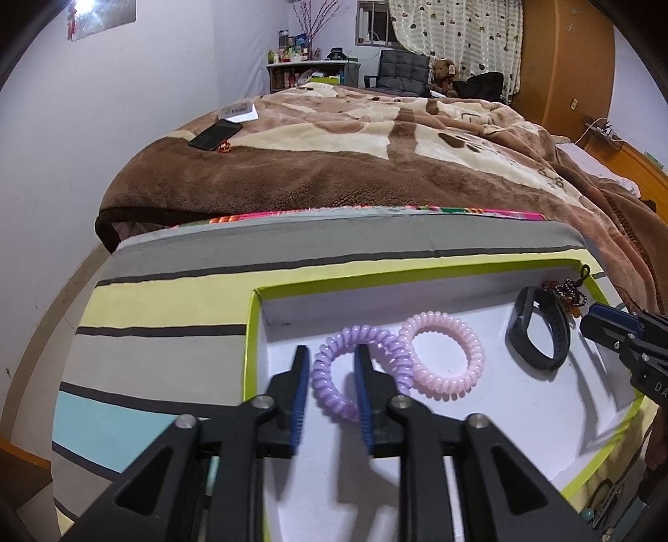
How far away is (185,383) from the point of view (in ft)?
0.41

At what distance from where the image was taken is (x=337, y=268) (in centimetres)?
18.0

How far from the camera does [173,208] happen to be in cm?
41.4

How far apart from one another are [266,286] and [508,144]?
3.252 ft

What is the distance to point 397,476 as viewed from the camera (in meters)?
0.09

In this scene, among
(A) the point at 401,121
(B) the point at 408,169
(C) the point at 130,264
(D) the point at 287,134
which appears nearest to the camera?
(C) the point at 130,264

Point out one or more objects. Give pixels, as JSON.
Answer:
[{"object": "pink hair tie", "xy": [443, 355]}, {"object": "purple hair tie", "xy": [323, 370]}]

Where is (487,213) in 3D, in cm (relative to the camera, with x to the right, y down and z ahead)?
(17.1, -8.0, 23.6)

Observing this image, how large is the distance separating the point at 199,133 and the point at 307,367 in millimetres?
684

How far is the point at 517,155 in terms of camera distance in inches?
23.71

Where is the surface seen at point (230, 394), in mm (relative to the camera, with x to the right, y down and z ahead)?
(-54, 58, 122)

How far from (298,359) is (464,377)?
0.09 m

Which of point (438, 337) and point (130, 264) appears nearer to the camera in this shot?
point (438, 337)

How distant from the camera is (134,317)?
14.9cm

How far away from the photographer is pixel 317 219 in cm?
21.6

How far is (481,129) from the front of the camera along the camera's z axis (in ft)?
2.30

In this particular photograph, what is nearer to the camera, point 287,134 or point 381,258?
point 381,258

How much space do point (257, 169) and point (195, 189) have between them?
4.87 inches
